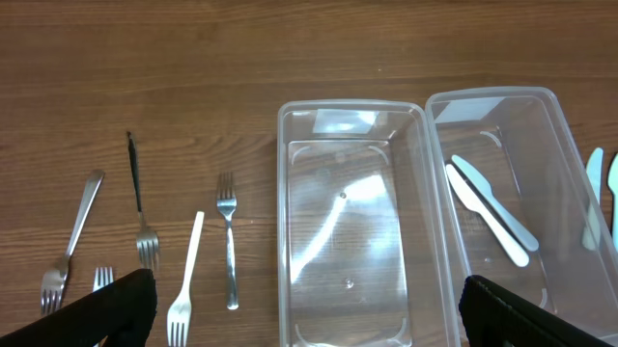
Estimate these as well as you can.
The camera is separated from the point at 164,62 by 49 cm.
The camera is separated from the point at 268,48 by 52 cm.
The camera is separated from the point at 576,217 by 40 cm.
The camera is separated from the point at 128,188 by 43 cm.
